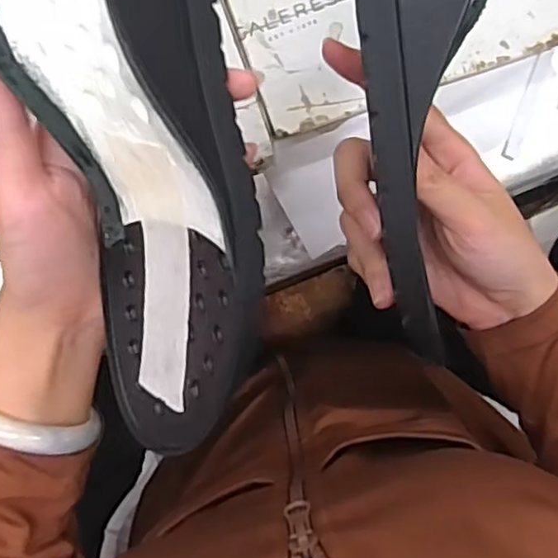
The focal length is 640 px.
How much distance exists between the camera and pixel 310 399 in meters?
0.401

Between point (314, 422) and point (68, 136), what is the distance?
8.56 inches

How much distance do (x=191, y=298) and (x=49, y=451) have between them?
0.381 feet

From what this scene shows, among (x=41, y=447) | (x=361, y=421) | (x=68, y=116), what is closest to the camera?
(x=68, y=116)

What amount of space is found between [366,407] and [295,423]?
0.042m

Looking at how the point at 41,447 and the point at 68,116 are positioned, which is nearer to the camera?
the point at 68,116

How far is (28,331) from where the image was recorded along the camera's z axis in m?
0.298

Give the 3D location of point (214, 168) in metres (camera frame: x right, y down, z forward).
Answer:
(-0.022, -0.039, 0.216)

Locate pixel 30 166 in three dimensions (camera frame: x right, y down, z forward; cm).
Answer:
(-9.9, -4.7, 25.7)

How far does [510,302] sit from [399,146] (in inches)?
5.95

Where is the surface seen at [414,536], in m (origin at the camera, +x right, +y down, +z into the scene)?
(0.050, 0.090, 0.250)

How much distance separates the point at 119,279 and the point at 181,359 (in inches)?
1.90

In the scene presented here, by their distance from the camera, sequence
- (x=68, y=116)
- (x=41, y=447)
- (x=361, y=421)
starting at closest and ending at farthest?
(x=68, y=116) → (x=41, y=447) → (x=361, y=421)

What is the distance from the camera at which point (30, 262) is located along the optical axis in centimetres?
27.4

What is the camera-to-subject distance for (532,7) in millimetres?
385

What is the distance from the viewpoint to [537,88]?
41.2 cm

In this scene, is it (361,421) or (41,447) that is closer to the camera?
(41,447)

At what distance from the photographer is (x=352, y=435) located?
372mm

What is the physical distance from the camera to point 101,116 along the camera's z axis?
0.767 ft

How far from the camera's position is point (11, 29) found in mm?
219

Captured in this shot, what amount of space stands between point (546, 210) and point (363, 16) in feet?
2.363

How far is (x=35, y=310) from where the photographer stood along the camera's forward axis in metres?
0.292
